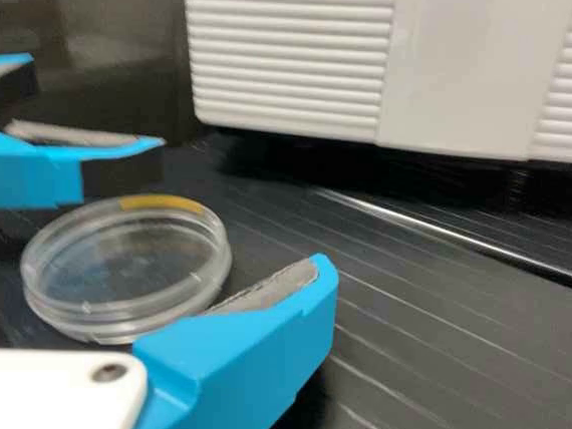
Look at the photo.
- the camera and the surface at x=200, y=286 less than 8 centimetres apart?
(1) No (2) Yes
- (1) No
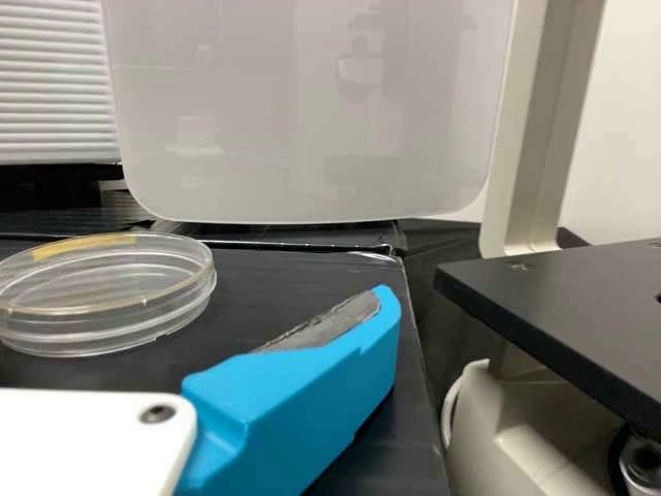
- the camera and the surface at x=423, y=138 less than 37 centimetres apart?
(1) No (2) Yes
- (2) Yes
